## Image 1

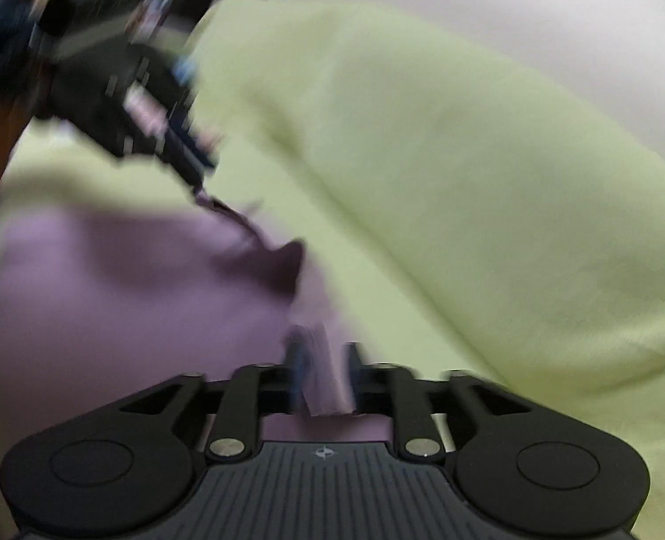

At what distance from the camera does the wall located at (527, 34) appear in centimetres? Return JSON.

{"value_cm": 40.5}

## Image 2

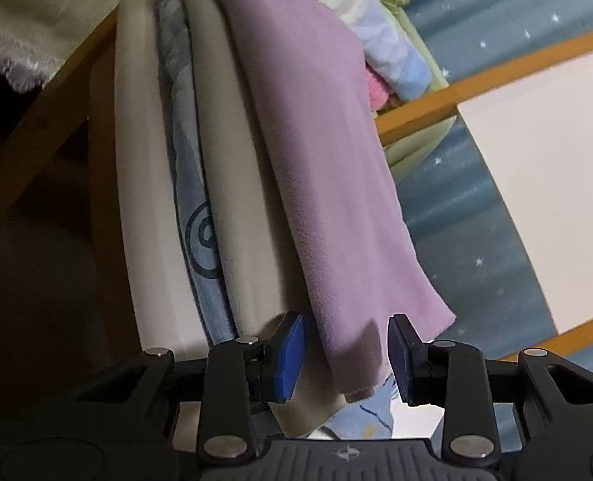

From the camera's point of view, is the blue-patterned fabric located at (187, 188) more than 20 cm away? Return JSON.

{"value": false}

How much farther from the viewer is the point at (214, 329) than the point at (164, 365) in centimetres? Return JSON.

{"value_cm": 6.4}

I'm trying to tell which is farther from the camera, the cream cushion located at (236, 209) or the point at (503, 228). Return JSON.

{"value": "point at (503, 228)"}

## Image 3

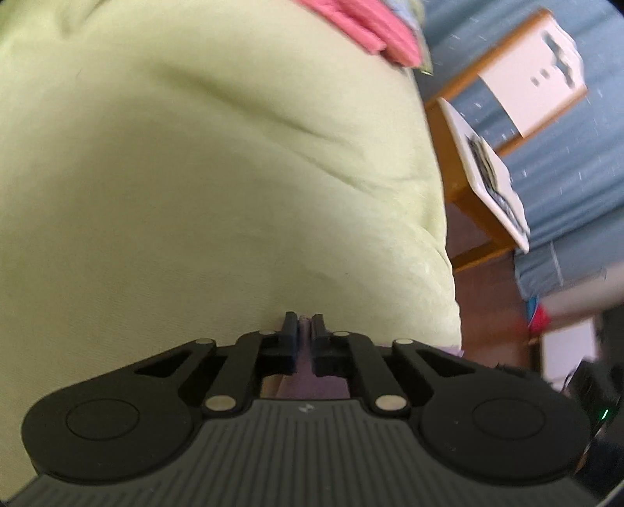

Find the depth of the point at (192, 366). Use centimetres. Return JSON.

{"value_cm": 7.6}

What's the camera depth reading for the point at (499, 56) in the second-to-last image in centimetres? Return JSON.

{"value_cm": 92.9}

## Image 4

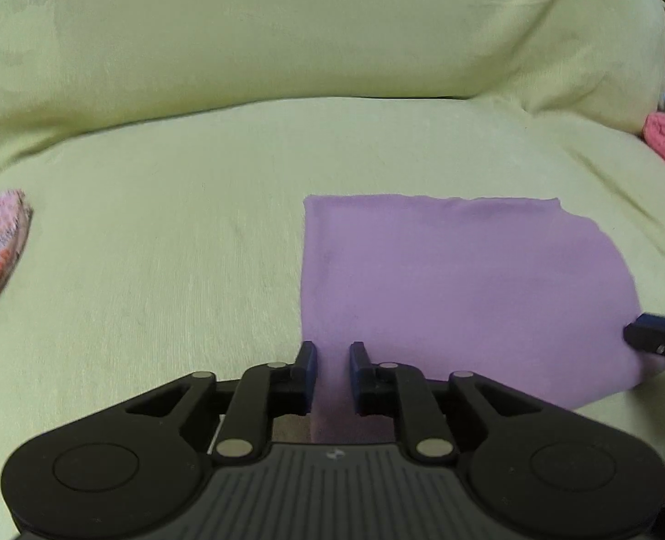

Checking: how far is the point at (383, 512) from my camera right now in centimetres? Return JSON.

{"value_cm": 4.5}

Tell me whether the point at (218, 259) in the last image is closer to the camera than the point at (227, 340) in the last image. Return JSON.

{"value": false}

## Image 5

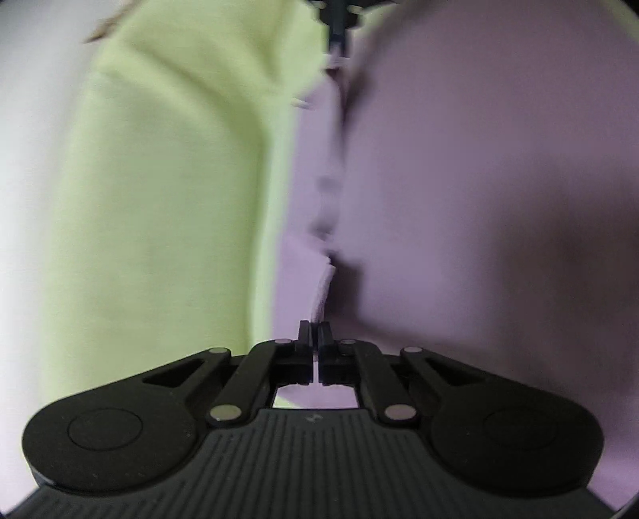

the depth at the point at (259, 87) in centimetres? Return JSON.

{"value_cm": 58.9}

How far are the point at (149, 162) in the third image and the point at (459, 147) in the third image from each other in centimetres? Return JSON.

{"value_cm": 66.8}

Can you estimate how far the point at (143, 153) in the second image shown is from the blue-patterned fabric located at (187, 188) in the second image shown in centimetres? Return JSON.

{"value_cm": 2.5}

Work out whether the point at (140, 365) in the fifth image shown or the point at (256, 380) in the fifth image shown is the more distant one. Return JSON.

{"value": "point at (140, 365) in the fifth image shown"}

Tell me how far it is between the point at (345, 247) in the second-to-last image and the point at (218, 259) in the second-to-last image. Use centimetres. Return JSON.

{"value_cm": 9.9}

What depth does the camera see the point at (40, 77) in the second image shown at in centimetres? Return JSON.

{"value_cm": 42.7}

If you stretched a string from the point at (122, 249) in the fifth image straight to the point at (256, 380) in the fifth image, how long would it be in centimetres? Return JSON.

{"value_cm": 53.5}

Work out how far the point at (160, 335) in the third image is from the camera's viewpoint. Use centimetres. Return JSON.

{"value_cm": 11.1}

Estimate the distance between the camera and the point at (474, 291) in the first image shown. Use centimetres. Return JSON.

{"value_cm": 48.9}

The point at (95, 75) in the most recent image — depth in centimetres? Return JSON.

{"value_cm": 45.1}

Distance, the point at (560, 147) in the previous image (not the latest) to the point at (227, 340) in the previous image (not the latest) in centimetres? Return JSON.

{"value_cm": 55.7}

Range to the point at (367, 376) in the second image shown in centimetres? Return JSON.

{"value_cm": 15.1}

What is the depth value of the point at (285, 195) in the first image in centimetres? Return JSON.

{"value_cm": 55.1}

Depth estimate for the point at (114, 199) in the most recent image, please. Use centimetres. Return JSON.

{"value_cm": 48.0}

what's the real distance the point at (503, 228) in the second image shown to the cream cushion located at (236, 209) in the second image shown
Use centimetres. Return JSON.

{"value_cm": 86.4}

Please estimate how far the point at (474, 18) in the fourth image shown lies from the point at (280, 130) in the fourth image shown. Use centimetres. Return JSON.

{"value_cm": 40.2}

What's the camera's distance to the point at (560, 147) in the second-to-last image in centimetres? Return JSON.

{"value_cm": 44.6}

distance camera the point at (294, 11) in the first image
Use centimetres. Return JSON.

{"value_cm": 78.3}

